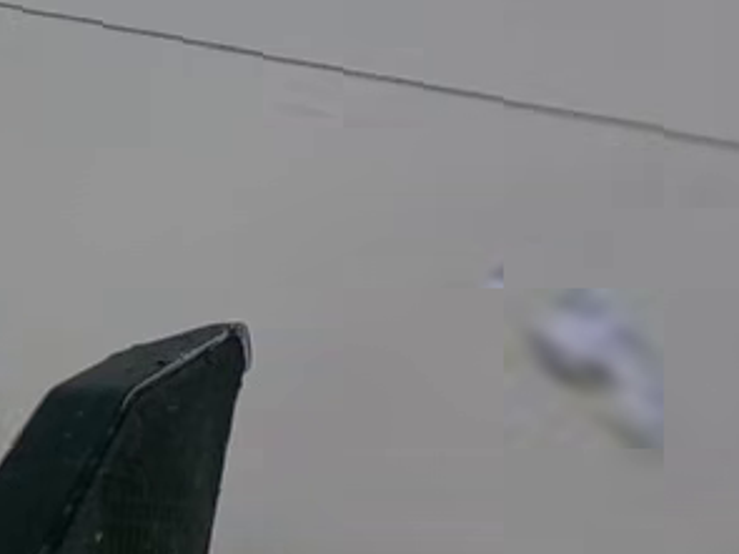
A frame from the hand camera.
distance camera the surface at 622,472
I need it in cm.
16 cm.

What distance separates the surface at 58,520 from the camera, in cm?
7 cm.

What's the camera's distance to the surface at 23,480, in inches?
3 in.

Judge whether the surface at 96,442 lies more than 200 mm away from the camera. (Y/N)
N.

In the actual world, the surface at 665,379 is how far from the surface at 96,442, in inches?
5 in.

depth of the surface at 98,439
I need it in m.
0.07 m.

